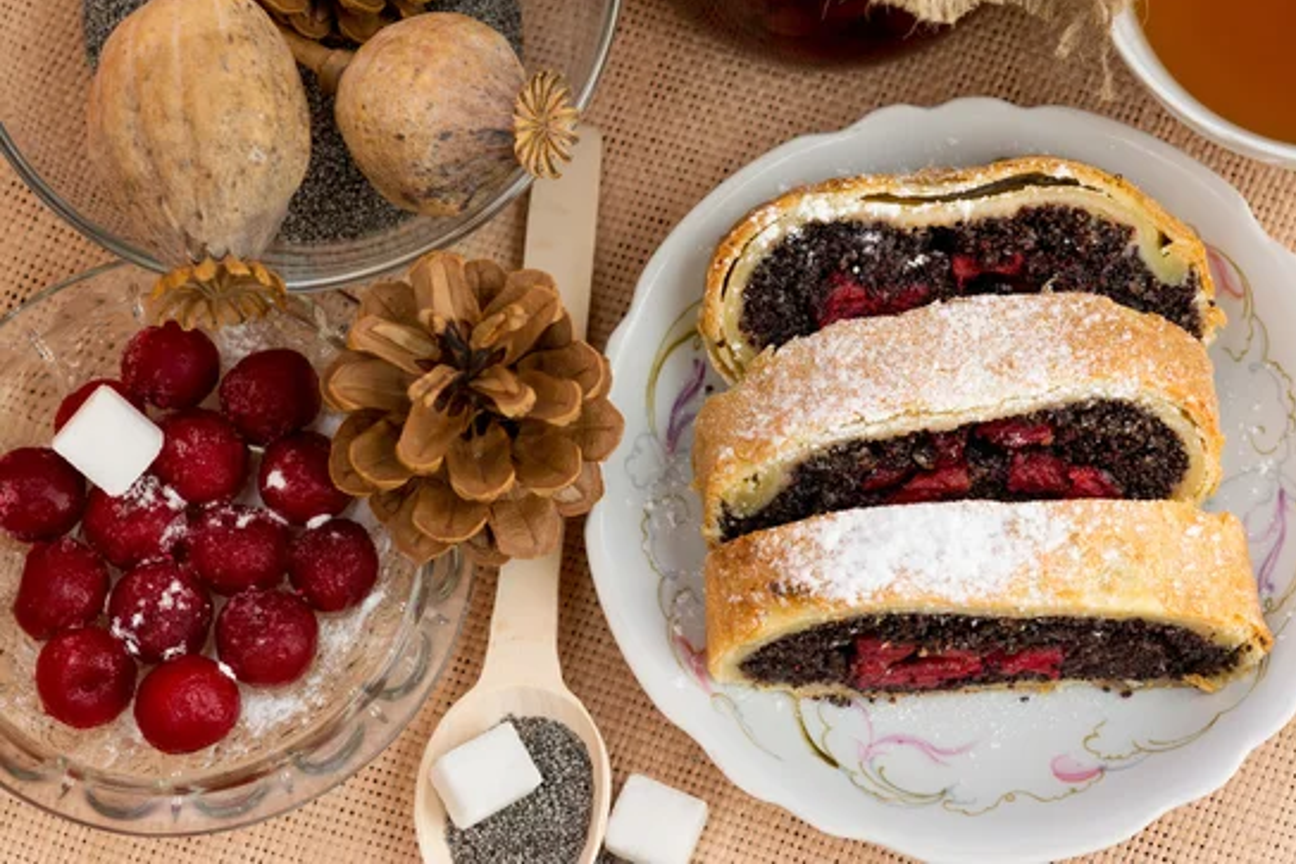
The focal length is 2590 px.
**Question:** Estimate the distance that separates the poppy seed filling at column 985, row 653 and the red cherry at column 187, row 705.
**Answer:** 6 in

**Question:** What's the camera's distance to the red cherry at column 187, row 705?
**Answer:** 20 in

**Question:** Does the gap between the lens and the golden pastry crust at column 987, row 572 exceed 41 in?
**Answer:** No

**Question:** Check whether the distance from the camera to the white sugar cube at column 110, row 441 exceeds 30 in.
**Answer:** No

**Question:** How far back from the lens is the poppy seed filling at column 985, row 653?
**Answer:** 21 in

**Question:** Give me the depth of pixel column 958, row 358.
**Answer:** 20 in

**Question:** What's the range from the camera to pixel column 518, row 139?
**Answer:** 19 in

